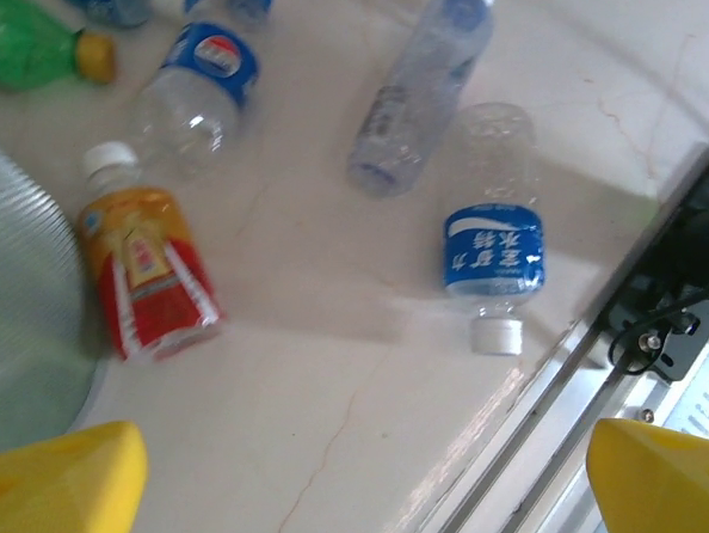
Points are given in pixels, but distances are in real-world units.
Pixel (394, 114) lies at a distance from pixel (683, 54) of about 11.8 in.
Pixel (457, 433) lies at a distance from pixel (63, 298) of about 9.6 in.
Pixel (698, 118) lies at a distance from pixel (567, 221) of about 6.5 in.
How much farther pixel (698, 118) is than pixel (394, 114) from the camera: 3.6 in.
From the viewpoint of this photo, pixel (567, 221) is 14.0 in away.
